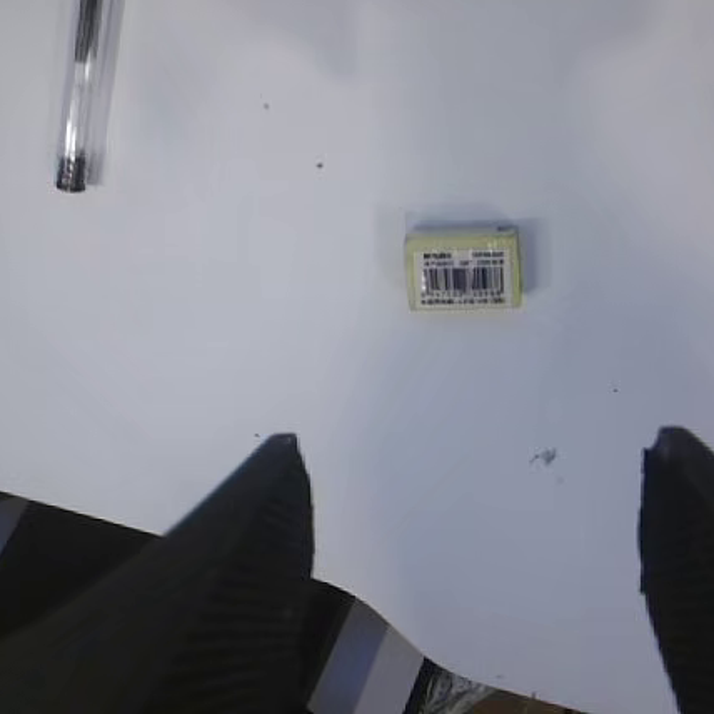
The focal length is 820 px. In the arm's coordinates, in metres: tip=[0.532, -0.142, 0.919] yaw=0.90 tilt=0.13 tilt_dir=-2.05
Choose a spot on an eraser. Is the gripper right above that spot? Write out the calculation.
Eraser: pixel (466, 271)
Going straight down, the gripper lands at: (515, 184)
Error right in the picture ≈ -0.012 m
Error up in the picture ≈ -0.021 m
Picture right, in the arm's axes = (cos(yaw), sin(yaw)) = (cos(0.90), sin(0.90)) = (0.622, 0.783)
Picture up, in the arm's axes = (-sin(yaw), cos(yaw)) = (-0.783, 0.622)
Move = error right * picture right + error up * picture up = -0.012 * (0.622, 0.783) + (-0.021) * (-0.783, 0.622) = (0.009, -0.022) m
Target = tip + move = (0.532, -0.142) + (0.009, -0.022) = (0.541, -0.164) m
Distance to move = sqrt(0.009^2 + (-0.022)^2) = 0.024 m
Lined up (within 0.02 m)? 0.024 >= 0.02, so no
